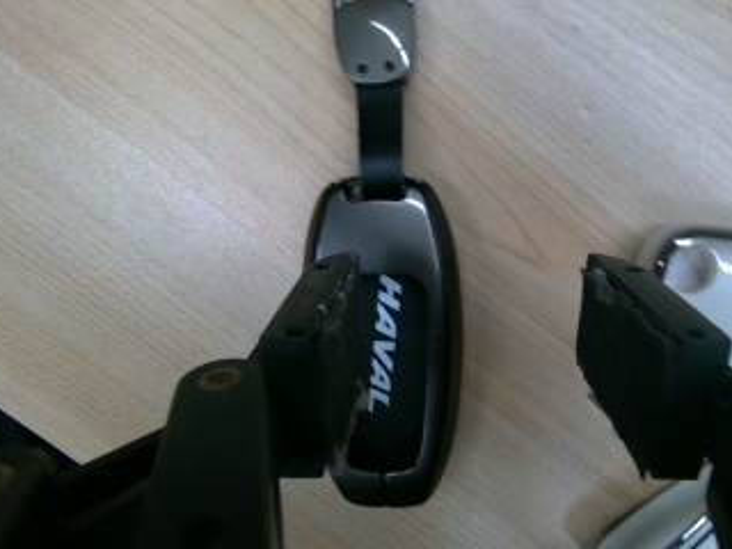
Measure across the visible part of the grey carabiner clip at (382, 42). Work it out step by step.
Physical size ≈ 1.9 cm
Opposite edges: (337, 42), (412, 42)
Size in the image = 412 - 337 = 75 px
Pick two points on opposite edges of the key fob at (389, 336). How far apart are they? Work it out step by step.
Physical size ≈ 8.1 cm
Opposite edges: (375, 199), (408, 504)
Size in the image = √((408 - 375)² + (504 - 199)²) = 307 px
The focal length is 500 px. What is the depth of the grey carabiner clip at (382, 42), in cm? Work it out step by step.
Distance from the camera = focal length × physical size / size in the image = 500 × 1.9 / 75 = 12.7 cm
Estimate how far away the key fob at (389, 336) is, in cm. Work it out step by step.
Distance from the camera = focal length × physical size / size in the image = 500 × 8.1 / 307 = 13.2 cm
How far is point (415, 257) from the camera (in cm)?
12.5
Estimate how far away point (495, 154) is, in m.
0.136
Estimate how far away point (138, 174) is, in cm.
14.1
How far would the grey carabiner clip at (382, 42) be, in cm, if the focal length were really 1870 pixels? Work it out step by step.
Distance from the camera = focal length × physical size / size in the image = 1870 × 1.9 / 75 = 47.4 cm
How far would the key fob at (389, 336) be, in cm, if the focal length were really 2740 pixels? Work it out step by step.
Distance from the camera = focal length × physical size / size in the image = 2740 × 8.1 / 307 = 72.3 cm
